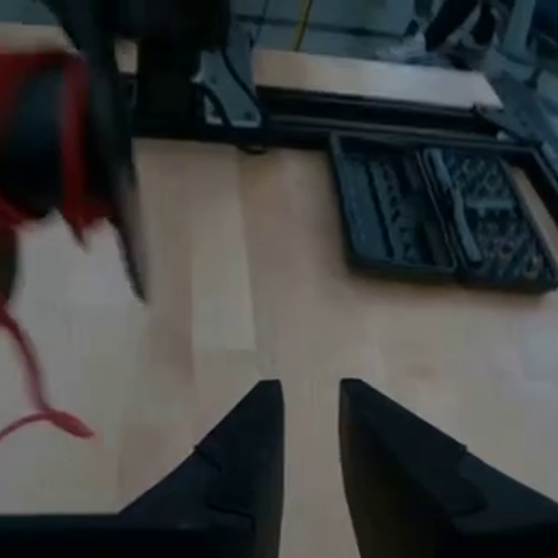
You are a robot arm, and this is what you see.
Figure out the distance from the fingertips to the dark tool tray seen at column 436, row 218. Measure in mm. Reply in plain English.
The dark tool tray seen at column 436, row 218 lies roughly 394 mm from the fingertips.
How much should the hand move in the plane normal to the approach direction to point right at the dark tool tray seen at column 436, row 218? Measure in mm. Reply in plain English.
Aligning the claw with the dark tool tray seen at column 436, row 218 in the gripper's own frame takes 138 mm to the right and 37 mm down.
